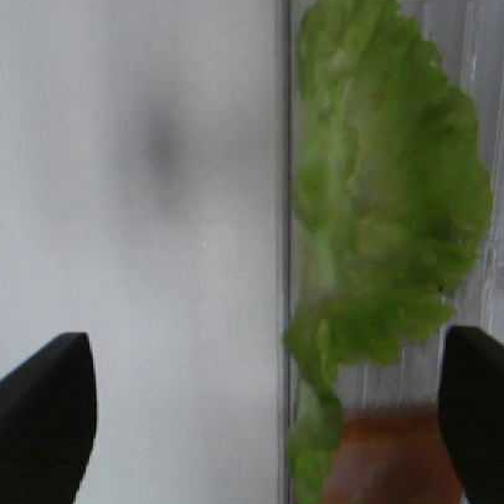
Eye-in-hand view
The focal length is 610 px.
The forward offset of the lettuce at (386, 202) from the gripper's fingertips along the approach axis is 0.06 m.
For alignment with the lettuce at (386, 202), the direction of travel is right.
